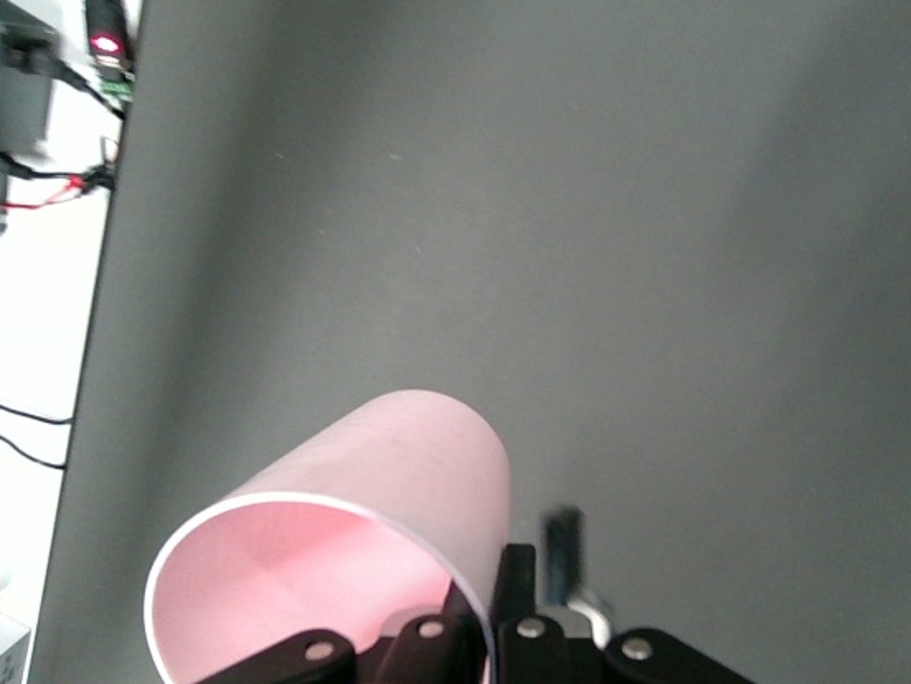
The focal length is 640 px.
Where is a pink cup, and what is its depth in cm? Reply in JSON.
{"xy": [354, 532], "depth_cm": 22.5}
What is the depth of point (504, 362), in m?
0.609
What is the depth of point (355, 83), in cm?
53.3
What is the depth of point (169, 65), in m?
0.555
